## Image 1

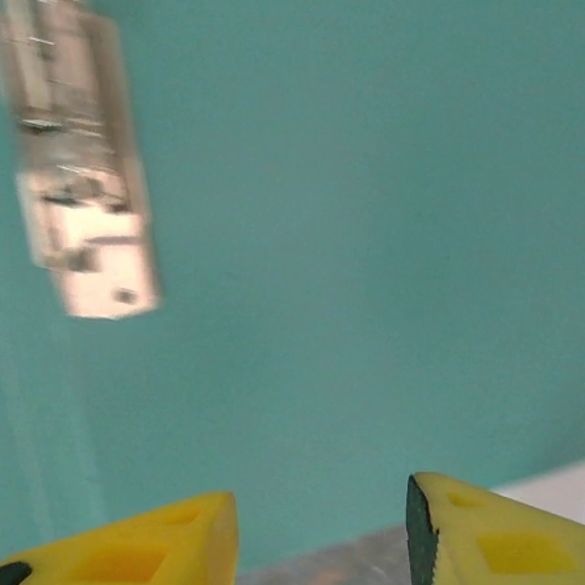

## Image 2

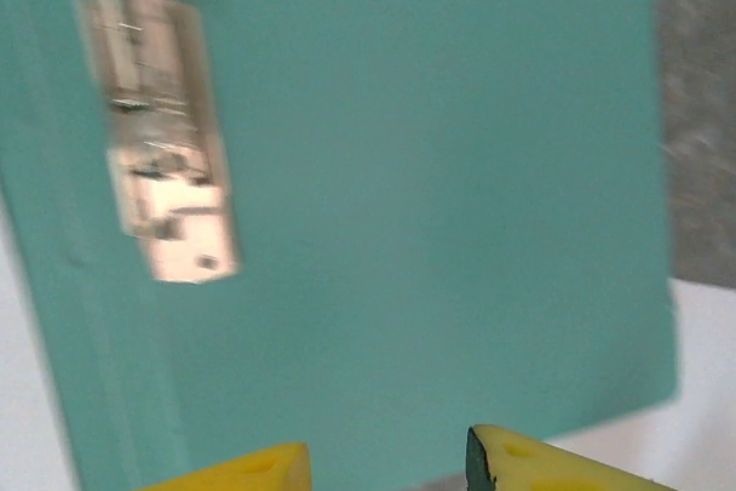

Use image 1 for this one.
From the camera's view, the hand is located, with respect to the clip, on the right.
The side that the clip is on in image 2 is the left.
